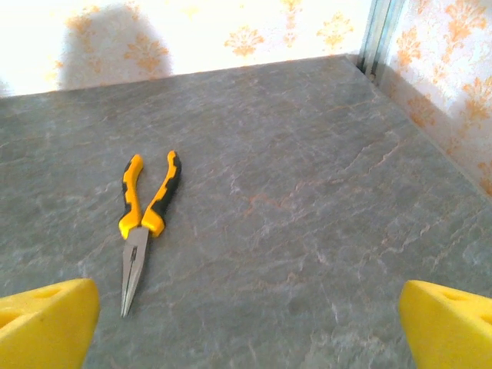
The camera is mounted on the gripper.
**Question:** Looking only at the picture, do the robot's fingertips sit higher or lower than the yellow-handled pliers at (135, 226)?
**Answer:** Lower

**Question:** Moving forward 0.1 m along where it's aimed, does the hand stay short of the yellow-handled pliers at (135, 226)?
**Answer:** Yep

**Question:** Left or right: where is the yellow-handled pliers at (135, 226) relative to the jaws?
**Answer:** Left

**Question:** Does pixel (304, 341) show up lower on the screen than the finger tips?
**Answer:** Yep

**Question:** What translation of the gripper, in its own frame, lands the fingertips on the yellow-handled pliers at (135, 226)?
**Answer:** Left: 0.093 m, down: 0.067 m and forward: 0.136 m

